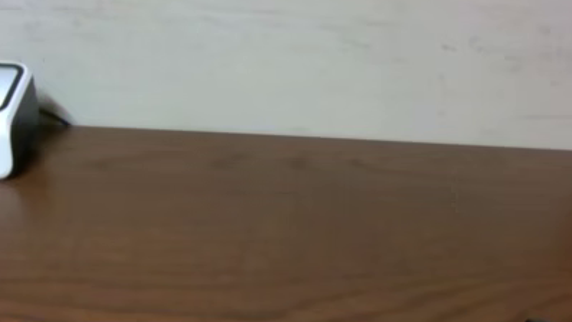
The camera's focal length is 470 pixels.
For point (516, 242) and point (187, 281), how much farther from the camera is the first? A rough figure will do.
9 centimeters

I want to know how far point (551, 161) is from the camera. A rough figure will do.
62 centimeters

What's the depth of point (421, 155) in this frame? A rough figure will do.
60 centimeters

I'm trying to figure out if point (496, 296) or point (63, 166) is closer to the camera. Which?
Point (496, 296)

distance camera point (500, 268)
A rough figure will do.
40 centimeters

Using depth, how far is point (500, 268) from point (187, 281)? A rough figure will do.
27 centimeters

